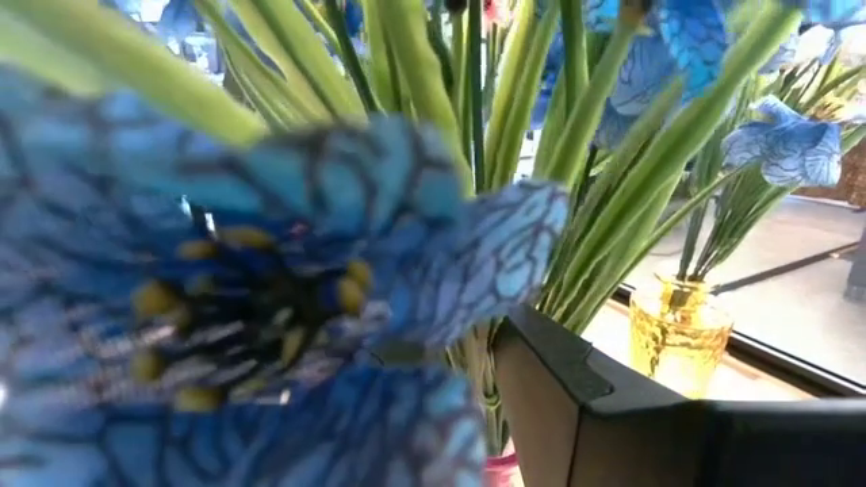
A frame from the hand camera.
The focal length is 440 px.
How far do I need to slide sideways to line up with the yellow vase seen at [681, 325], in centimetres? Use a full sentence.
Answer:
The side-to-side move that centers the gripper on the yellow vase seen at [681, 325] is 17.6 centimetres to the right.
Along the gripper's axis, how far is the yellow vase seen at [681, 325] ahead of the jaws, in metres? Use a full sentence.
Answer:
To be level with the yellow vase seen at [681, 325], the gripper must still advance 0.186 metres.
